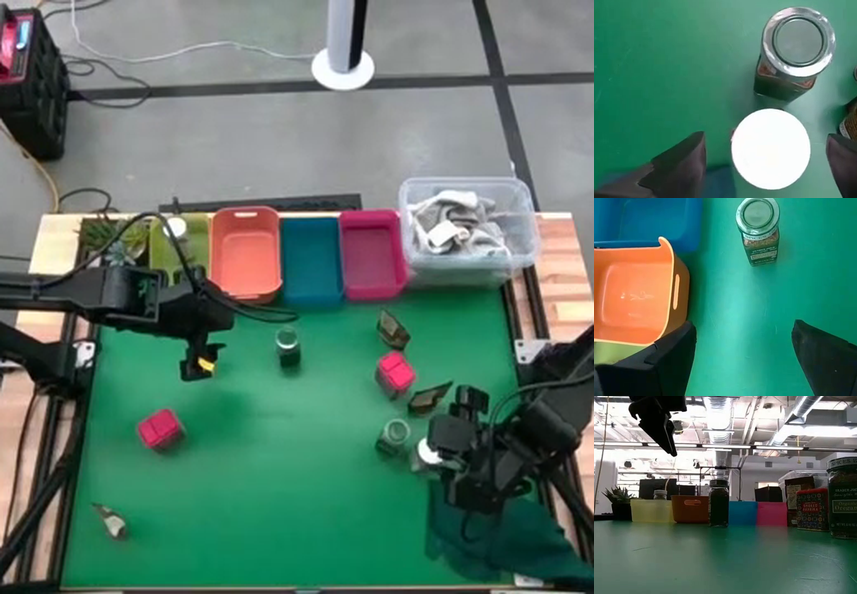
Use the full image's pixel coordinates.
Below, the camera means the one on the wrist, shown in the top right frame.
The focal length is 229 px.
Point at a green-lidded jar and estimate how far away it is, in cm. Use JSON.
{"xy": [798, 41], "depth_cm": 13.2}
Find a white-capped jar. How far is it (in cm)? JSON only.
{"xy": [770, 149], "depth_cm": 12.8}
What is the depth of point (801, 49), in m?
0.132
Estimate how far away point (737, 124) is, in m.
0.232
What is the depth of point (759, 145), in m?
0.129
